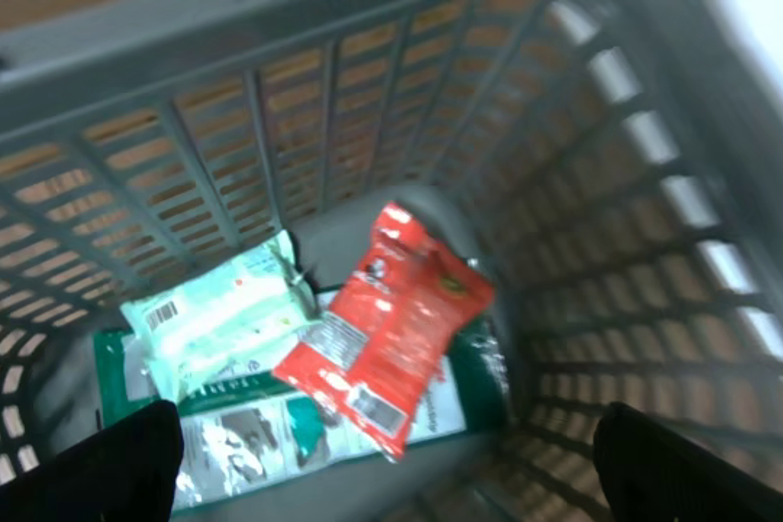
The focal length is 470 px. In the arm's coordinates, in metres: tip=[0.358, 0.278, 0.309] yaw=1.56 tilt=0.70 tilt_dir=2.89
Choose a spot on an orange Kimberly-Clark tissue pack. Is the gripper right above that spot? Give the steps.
Orange Kimberly-Clark tissue pack: pixel (360, 363)
Spot straight below the gripper: (309, 383)
Offset right in the picture ≈ 0.036 m
Offset up in the picture ≈ 0.015 m
Picture right, in the arm's axes = (cos(yaw), sin(yaw)) = (cos(1.56), sin(1.56)) = (0.011, 1.000)
Picture up, in the arm's axes = (-sin(yaw), cos(yaw)) = (-1.000, 0.011)
Move = offset right × picture right + offset up × picture up = 0.036 × (0.011, 1.000) + 0.015 × (-1.000, 0.011) = (-0.015, 0.036) m
New position = tip + move = (0.358, 0.278) + (-0.015, 0.036) = (0.343, 0.314) m
Distance to move = √((-0.015)² + 0.036²) = 0.039 m
Lined up (within 0.02 m)? 0.039 ≥ 0.02, so no
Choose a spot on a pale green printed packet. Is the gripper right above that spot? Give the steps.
Pale green printed packet: pixel (215, 319)
Spot straight below the gripper: (309, 383)
Offset right in the picture ≈ -0.069 m
Offset up in the picture ≈ 0.044 m
Picture right, in the arm's axes = (cos(yaw), sin(yaw)) = (cos(1.56), sin(1.56)) = (0.011, 1.000)
Picture up, in the arm's axes = (-sin(yaw), cos(yaw)) = (-1.000, 0.011)
Move = offset right × picture right + offset up × picture up = -0.069 × (0.011, 1.000) + 0.044 × (-1.000, 0.011) = (-0.045, -0.069) m
New position = tip + move = (0.358, 0.278) + (-0.045, -0.069) = (0.313, 0.209) m
Distance to move = √((-0.045)² + (-0.069)²) = 0.082 m
Lined up (within 0.02 m)? 0.082 ≥ 0.02, so no
